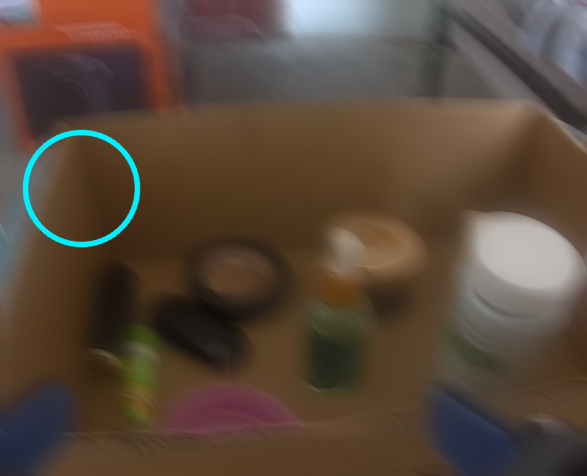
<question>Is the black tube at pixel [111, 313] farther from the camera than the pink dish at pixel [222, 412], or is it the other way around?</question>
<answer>The black tube.</answer>
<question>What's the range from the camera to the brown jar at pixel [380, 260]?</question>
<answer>31.3 cm.</answer>
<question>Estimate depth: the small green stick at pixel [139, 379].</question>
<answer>27.6 cm.</answer>
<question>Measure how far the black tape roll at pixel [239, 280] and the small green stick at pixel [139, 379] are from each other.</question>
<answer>9.4 cm.</answer>
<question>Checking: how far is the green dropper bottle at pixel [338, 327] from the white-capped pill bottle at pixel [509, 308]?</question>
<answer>8.2 cm.</answer>
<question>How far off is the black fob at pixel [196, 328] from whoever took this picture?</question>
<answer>30.6 cm.</answer>
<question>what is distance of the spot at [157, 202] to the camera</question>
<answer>33.9 cm.</answer>
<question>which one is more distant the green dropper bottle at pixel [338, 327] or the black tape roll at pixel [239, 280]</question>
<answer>The black tape roll.</answer>
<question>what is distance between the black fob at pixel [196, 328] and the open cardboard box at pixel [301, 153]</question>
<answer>12.1 cm.</answer>
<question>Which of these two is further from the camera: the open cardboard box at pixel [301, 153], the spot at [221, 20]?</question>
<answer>The spot at [221, 20].</answer>
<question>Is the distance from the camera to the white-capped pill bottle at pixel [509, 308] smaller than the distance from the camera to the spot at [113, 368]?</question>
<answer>Yes.</answer>
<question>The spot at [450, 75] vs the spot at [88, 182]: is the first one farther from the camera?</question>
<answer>Yes.</answer>
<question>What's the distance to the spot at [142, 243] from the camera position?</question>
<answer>35.4 cm.</answer>
